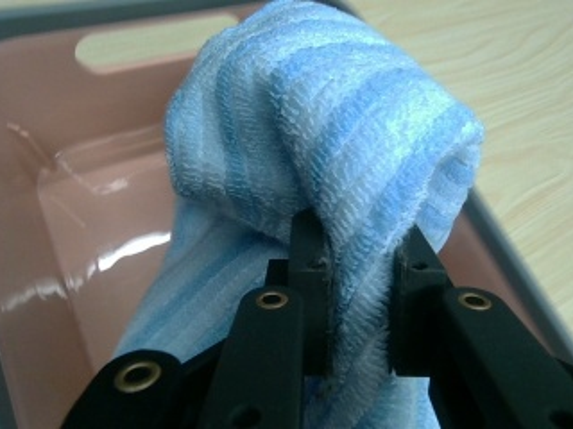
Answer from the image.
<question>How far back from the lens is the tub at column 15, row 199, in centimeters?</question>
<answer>The depth is 19.5 centimeters.</answer>
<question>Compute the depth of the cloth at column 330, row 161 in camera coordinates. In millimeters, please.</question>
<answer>Maybe 88 millimeters.</answer>
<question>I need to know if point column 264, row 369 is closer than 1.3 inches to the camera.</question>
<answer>No.</answer>
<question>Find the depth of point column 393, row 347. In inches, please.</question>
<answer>It's roughly 3.1 inches from the lens.</answer>
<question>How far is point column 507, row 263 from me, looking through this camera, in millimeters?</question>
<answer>Looks like 165 millimeters.</answer>
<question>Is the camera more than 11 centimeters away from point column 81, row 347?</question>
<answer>Yes.</answer>
